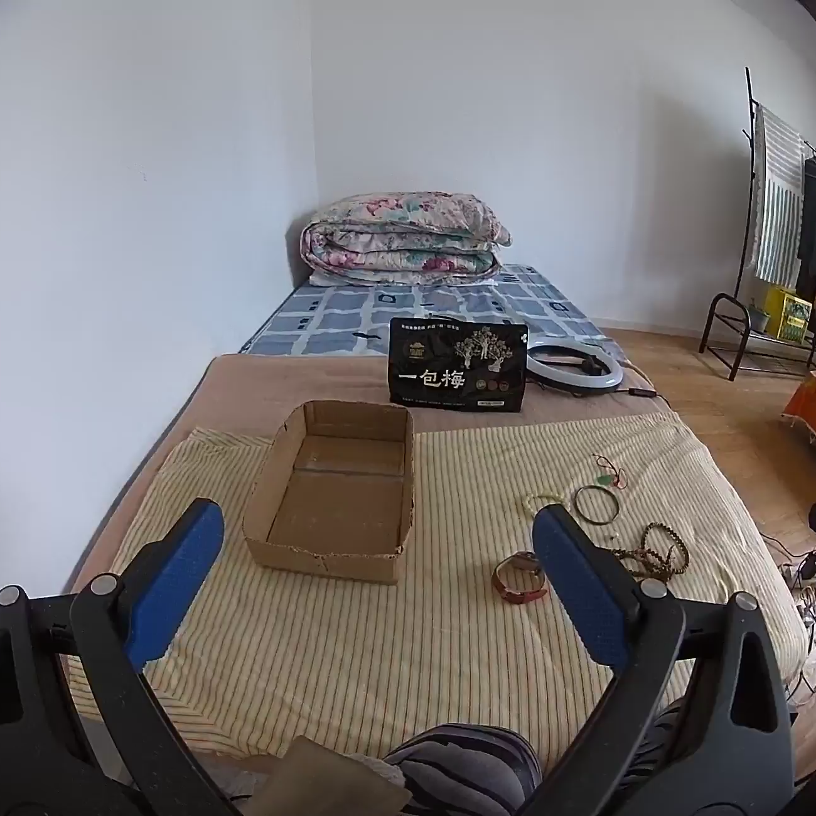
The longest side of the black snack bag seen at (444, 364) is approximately 22.7 centimetres.
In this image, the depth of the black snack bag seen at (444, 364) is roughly 62.6 centimetres.
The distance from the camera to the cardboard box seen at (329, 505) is 46.4 centimetres.
